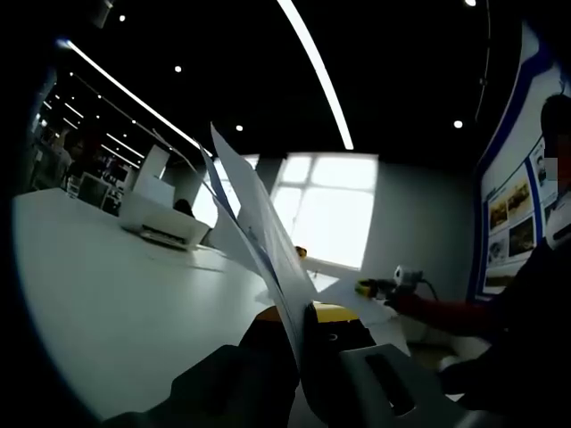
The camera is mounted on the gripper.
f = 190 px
What's the difference between how far point (373,161) is and how far the white box-shaped machine at (165,223) is from the camera?
A. 1.3 meters B. 2.1 meters C. 3.4 meters
B
What is the depth value of point (387,170)?
A. 5.3 meters B. 0.6 meters C. 1.2 meters D. 2.6 meters
D
Determine whether point (198,357) is located at a distance greater than 0.086 meters from the camera.
A. No B. Yes
B
How distant is point (154,152) from the white box-shaped machine at (165,223)?
A. 5.2 meters B. 10.7 meters
A
Find the real distance, not the image one, between point (357,224) and point (198,357).
A. 2.5 meters B. 5.5 meters
A
Between point (357,224) and point (154,152), which is at greater depth?
A. point (357,224) B. point (154,152)
B
